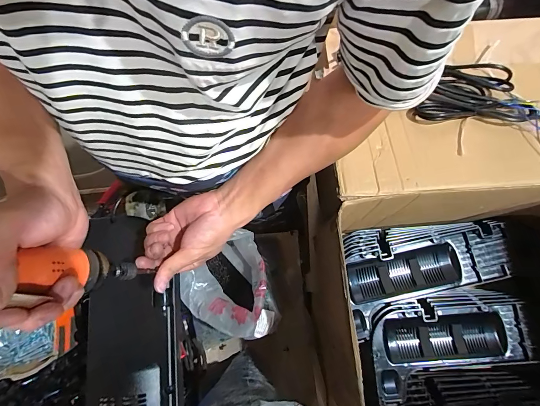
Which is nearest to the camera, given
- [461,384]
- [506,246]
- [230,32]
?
[230,32]

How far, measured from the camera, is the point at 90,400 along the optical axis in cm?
40.5

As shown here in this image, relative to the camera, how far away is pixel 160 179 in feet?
1.212

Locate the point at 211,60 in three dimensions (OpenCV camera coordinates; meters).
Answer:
(-0.039, -0.096, 0.209)

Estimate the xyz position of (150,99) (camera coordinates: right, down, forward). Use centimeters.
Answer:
(-10.5, -9.1, 27.2)

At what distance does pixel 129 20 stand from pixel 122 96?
72 millimetres

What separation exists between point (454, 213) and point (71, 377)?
0.809 metres

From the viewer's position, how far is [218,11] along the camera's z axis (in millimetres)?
174

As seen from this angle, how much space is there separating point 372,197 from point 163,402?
41.6 cm

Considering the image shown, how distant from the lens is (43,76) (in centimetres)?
23.4

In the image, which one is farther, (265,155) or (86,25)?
(265,155)

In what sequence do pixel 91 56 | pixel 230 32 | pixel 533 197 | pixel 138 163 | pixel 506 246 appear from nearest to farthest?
pixel 230 32, pixel 91 56, pixel 138 163, pixel 533 197, pixel 506 246

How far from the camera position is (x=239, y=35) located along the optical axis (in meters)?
0.192

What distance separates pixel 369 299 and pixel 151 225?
0.475 meters

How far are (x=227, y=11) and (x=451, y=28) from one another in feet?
0.473

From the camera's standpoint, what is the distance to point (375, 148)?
0.522 meters

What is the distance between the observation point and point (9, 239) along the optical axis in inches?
8.39

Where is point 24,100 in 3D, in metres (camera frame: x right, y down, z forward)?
(-0.230, -0.097, 0.294)

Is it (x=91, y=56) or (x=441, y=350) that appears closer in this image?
(x=91, y=56)

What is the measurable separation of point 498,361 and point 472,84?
1.873 ft

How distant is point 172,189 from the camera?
0.397 metres

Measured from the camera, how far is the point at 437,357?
2.058ft

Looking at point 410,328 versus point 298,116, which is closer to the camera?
point 298,116
